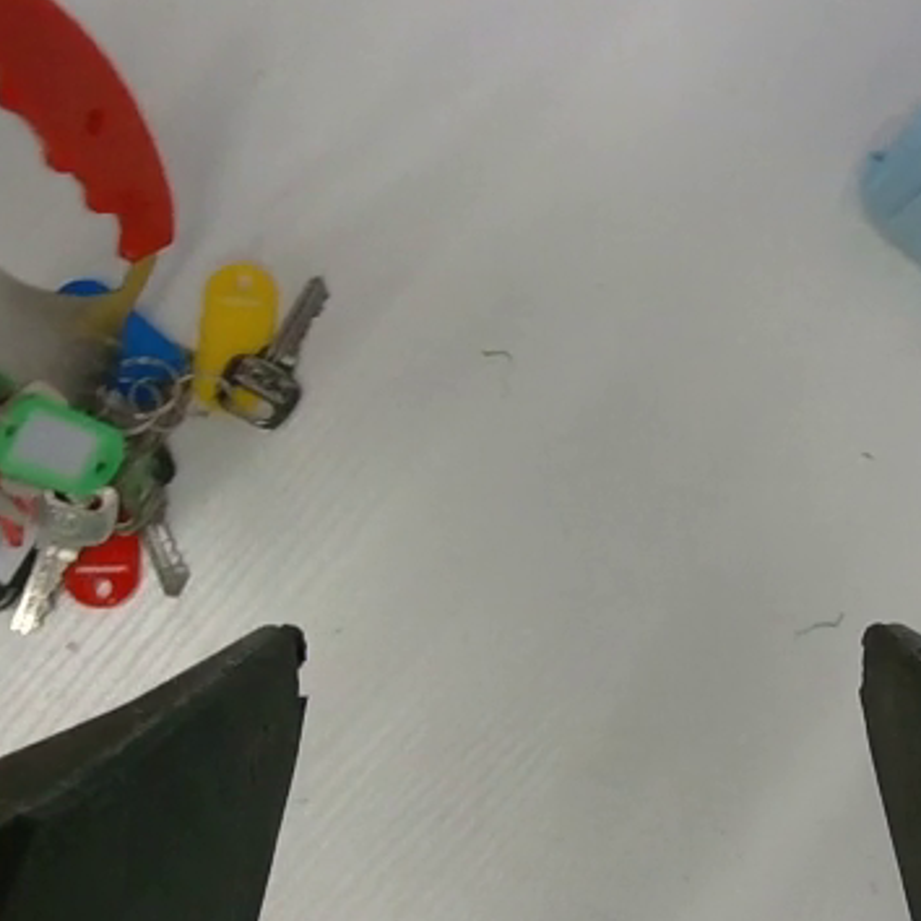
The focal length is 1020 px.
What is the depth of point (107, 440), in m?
0.270
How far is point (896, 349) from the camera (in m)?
0.338
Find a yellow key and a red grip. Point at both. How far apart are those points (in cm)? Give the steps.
Yellow key: at (240, 292), depth ≈ 31.7 cm
Red grip: at (55, 76), depth ≈ 22.0 cm
Gap in the image plane ≈ 2.6 cm
Depth gap = 31.7 − 22.0 = 9.7 cm
Distance = √(gap in the image plane² + depth gap²) = √(2.6² + 9.7²) = 10.0 cm
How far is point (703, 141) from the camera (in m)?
0.341
